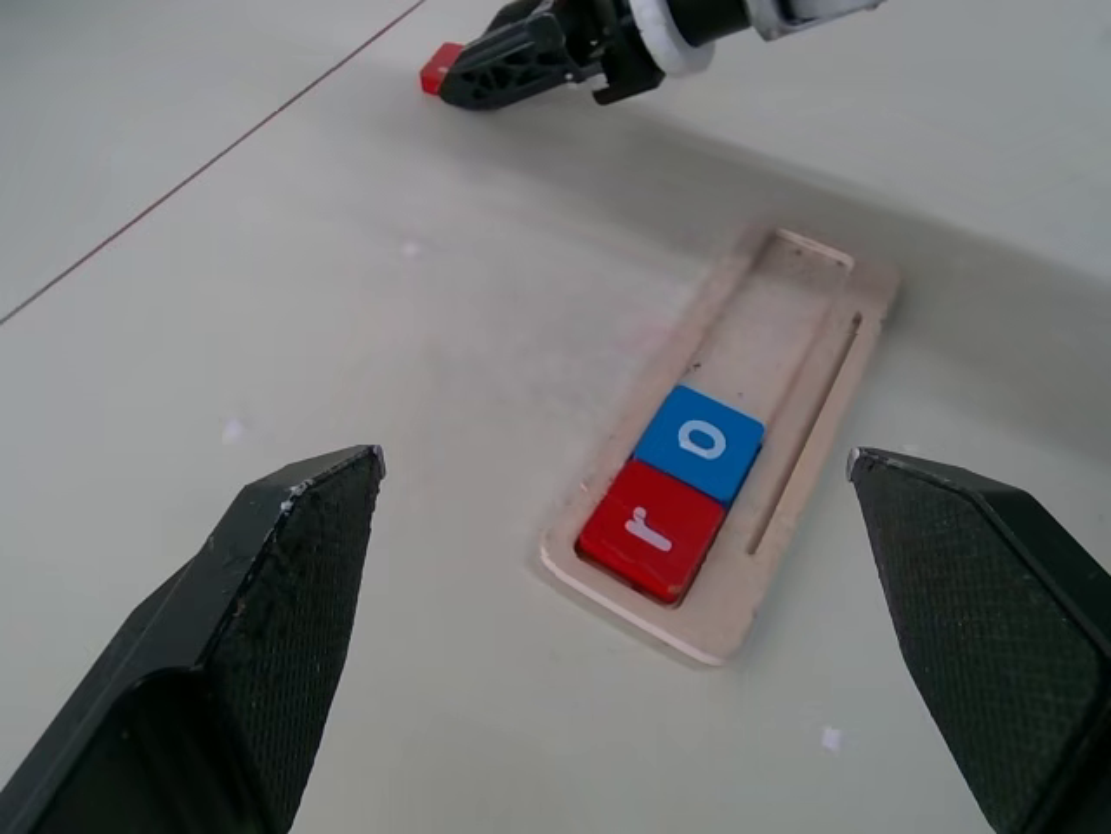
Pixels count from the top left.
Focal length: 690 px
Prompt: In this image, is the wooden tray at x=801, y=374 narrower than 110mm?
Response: yes

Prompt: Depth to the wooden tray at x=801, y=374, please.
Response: Somewhere near 22.4cm.

